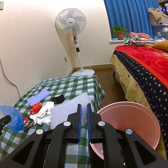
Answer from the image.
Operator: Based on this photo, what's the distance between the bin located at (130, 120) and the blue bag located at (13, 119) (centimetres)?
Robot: 44.4 centimetres
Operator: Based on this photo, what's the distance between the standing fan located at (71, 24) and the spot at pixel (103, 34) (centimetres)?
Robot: 60.0 centimetres
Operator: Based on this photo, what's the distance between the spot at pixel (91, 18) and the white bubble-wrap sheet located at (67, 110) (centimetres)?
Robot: 157.5 centimetres
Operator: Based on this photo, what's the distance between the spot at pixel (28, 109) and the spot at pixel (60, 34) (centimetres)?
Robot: 123.0 centimetres
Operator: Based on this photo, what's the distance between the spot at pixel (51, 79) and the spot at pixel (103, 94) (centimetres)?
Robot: 41.6 centimetres
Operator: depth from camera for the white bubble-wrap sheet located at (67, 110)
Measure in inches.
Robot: 5.7 inches
